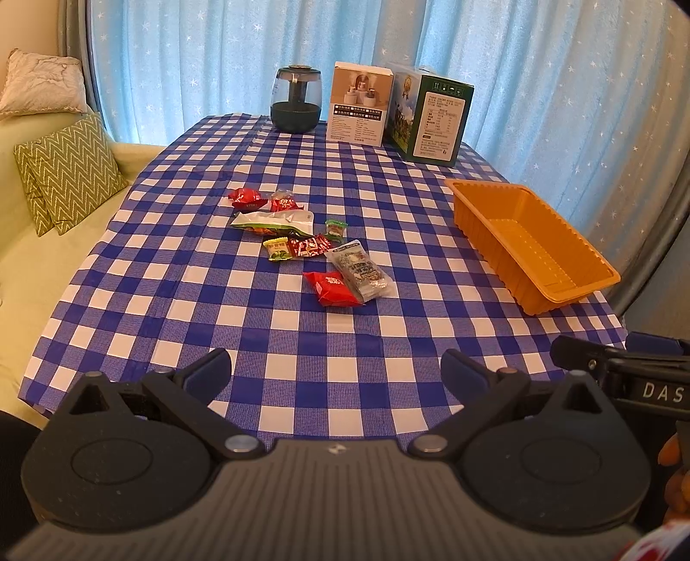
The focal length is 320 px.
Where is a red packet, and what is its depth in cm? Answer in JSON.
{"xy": [331, 291], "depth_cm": 32.9}
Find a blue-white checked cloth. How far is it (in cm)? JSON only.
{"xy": [173, 285], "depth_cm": 33.7}
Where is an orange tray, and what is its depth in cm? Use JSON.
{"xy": [547, 266], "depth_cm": 45.8}
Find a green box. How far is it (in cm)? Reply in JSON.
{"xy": [430, 106], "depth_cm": 58.9}
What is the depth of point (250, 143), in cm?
65.2
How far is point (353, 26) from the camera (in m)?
0.803
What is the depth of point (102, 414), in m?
0.058
